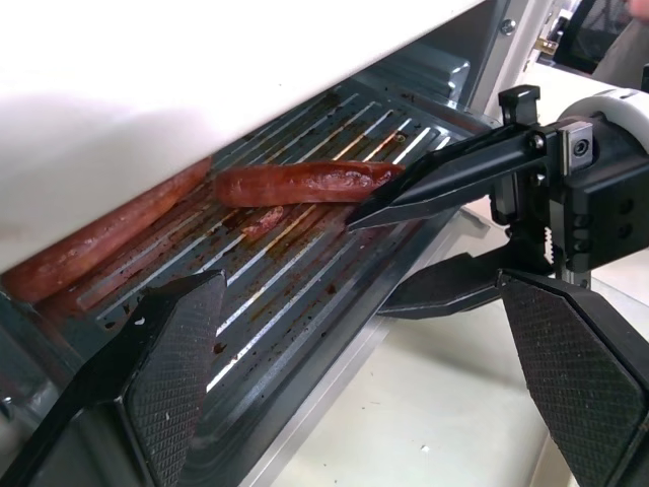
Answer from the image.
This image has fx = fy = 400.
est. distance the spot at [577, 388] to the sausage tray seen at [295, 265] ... 129 millimeters
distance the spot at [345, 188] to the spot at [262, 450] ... 118 millimeters
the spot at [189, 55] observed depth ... 63 millimeters
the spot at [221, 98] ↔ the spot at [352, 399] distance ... 178 millimeters
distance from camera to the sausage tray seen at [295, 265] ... 184 millimeters
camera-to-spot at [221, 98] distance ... 68 millimeters
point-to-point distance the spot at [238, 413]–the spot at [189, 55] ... 118 millimeters
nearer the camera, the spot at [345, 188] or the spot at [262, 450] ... the spot at [262, 450]
